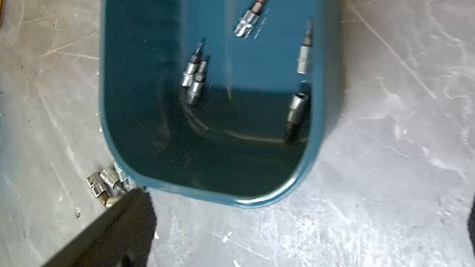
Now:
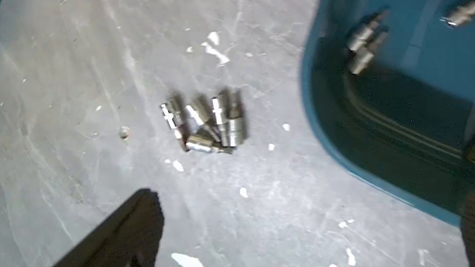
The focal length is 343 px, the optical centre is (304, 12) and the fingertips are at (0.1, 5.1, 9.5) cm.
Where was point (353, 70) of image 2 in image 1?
[189, 101]
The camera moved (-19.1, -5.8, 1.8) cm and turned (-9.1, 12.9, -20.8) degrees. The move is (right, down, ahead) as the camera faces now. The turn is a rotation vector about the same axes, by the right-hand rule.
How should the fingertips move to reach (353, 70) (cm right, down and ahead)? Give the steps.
Match in image 1: (189, 101)
Lens distortion: small
Without the rotation = (189, 101) rotated by (9.1, -12.9, 20.8) degrees = (82, -13)
Disparity in x = 82 - 353 = -271 px
Pixels from centre = 82 - 304 = -222 px
Depth = (focal length × move right - pixels from centre × move ahead) / disparity = (343 × (-19.1) - (-222) × 1.8) / (-271) = (-6551.3 - (-399.6)) / (-271) = -6151.7 / (-271) = 22.7 cm
Right of the camera ≈ 3.3 cm
Down from the camera ≈ 3.5 cm
Offset = (right, down, depth) - fingertips = (3.3, 3.5, 22.7) - (0.1, 5.1, 9.5) = (3.2, -1.6, 13.2) cm
Would the fingertips close on that exact spot? no
